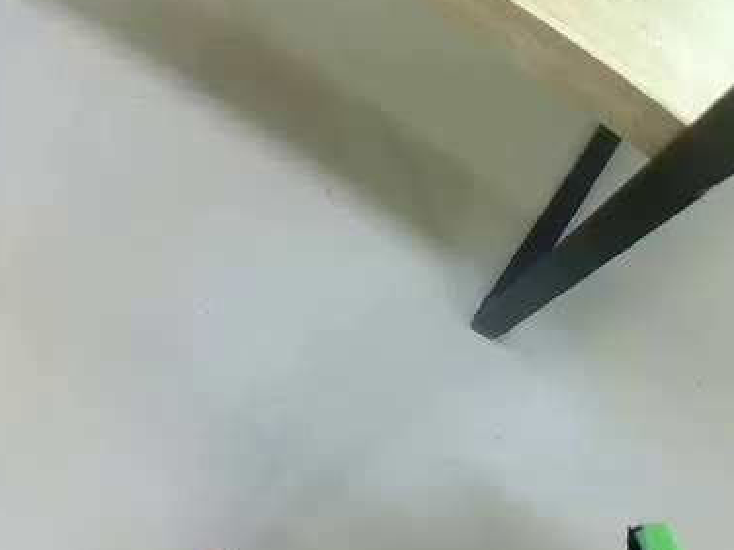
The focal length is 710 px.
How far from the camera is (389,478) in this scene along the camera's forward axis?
25.0 cm

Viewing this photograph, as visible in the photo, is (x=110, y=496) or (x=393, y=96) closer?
(x=110, y=496)

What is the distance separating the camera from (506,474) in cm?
25.3

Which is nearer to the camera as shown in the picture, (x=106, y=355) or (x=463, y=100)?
(x=106, y=355)

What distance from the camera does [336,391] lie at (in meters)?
0.257

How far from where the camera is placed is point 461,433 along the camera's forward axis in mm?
256

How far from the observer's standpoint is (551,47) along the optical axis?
0.117m

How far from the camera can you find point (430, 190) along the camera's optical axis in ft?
0.918

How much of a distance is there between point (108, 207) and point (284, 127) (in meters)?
0.078

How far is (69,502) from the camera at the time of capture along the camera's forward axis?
0.239m

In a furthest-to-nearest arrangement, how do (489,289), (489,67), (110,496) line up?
(489,67) → (489,289) → (110,496)

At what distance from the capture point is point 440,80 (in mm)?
293

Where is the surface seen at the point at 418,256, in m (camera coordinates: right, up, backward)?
(0.020, 0.007, -0.272)

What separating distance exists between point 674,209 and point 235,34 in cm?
22.1

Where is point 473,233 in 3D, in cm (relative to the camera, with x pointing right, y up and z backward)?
(4.2, 1.7, -27.7)

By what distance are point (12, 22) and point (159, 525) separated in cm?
23.5

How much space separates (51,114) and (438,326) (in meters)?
0.186

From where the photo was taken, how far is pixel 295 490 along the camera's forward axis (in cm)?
24.6

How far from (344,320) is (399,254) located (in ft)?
0.110

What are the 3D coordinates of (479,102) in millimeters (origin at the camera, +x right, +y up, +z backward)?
(47, 74, -292)

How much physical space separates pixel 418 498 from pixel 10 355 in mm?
167

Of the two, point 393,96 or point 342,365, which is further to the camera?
point 393,96

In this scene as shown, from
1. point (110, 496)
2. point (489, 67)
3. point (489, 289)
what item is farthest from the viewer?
point (489, 67)
